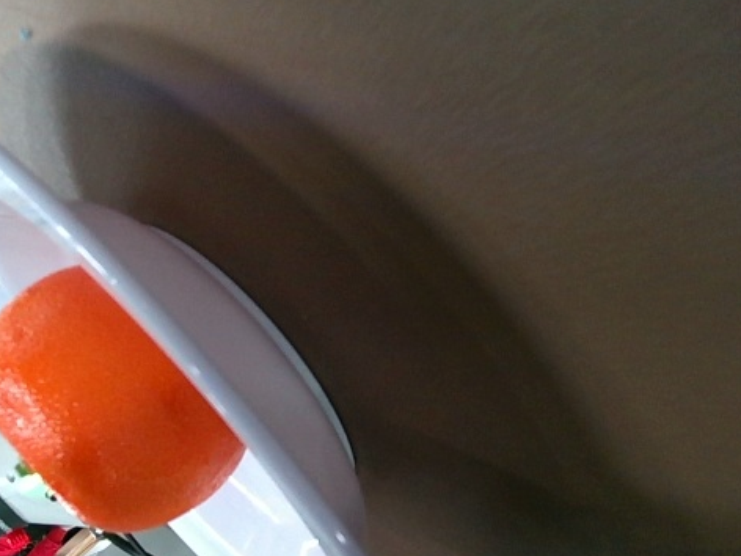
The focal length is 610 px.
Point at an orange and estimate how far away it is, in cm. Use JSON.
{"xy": [80, 390], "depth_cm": 13.5}
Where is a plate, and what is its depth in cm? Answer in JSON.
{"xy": [278, 533], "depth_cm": 21.2}
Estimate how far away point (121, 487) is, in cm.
14.0
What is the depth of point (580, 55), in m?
0.06
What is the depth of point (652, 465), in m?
0.09
